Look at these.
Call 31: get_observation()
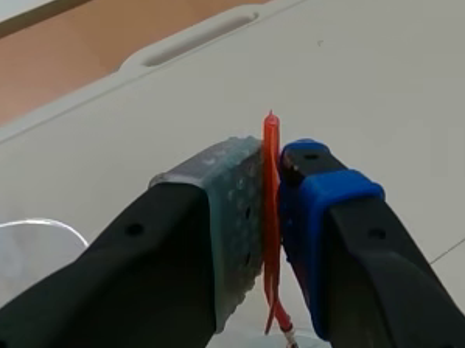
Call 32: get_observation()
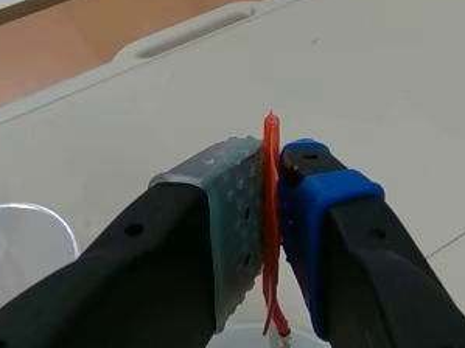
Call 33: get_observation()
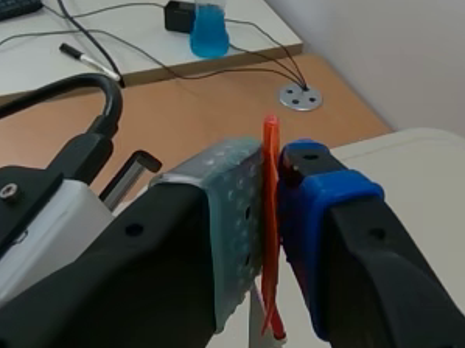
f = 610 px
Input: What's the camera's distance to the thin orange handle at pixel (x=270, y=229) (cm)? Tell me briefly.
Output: I'd estimate 12.7 cm.
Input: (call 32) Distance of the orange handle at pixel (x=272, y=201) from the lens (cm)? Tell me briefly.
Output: Roughly 12.3 cm from the viewpoint.
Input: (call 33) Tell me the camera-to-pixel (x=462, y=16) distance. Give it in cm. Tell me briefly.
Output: 75.6 cm from the camera.
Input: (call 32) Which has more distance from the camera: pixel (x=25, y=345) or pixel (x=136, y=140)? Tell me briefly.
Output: I'd go with pixel (x=136, y=140).
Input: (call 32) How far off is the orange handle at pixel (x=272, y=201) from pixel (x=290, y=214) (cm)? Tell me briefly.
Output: Roughly 0.7 cm.
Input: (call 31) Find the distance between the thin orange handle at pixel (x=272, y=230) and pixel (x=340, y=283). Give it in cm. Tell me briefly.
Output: Close to 3.4 cm.
